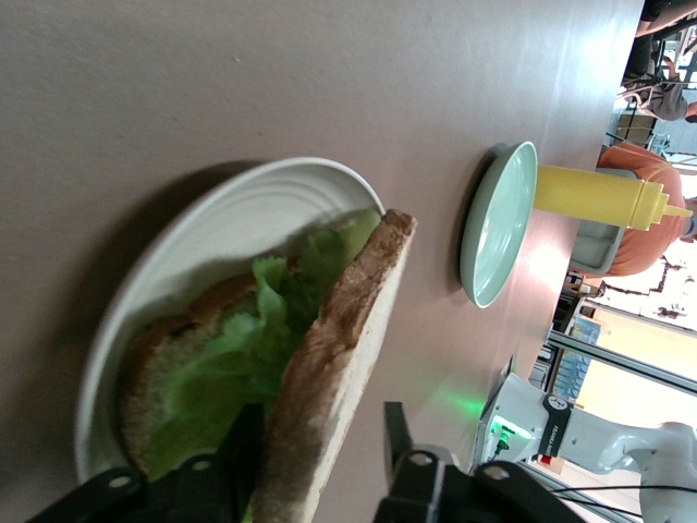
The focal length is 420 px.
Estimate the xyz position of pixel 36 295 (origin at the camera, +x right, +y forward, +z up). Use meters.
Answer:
(-0.104, 0.138, -0.010)

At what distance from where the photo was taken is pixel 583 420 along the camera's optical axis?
33.15 inches

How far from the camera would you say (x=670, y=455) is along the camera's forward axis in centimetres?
78.8

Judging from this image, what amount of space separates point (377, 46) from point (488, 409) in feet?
2.701

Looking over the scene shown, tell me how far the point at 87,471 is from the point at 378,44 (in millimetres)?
250

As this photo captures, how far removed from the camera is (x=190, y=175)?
171 mm

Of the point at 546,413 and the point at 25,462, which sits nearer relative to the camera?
the point at 25,462

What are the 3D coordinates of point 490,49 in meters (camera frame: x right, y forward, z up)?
(0.126, 0.381, 0.197)

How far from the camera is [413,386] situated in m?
0.467

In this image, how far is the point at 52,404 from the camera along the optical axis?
15.2cm

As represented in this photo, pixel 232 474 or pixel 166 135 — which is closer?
pixel 232 474

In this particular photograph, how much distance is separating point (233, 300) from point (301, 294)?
1.52 inches

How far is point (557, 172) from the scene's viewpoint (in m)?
0.576

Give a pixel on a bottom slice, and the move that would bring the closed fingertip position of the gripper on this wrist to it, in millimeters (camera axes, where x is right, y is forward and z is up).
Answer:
[148,353], offset (-68, -2, 29)

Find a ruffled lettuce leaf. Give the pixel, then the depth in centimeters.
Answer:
(256, 343), 19.4 centimeters

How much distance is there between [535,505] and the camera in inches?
3.72

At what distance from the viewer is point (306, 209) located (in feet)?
0.739

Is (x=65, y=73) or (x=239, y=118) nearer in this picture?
(x=65, y=73)

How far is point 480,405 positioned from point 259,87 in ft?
2.649

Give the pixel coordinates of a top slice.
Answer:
[353, 305]
